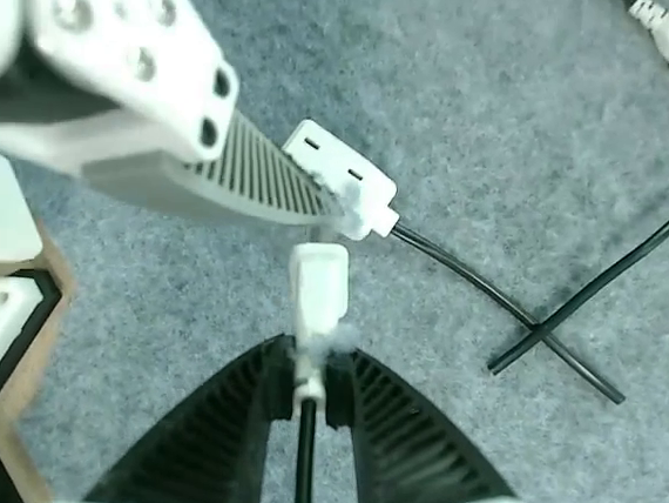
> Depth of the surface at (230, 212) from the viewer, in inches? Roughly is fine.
Roughly 4in.
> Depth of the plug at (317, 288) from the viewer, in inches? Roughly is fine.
Roughly 5in.
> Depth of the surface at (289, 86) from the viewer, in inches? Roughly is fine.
Roughly 9in.
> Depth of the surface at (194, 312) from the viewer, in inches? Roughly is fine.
Roughly 9in.
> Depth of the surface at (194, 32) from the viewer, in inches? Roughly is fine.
Roughly 3in.
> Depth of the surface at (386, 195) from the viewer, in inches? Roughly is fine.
Roughly 9in.
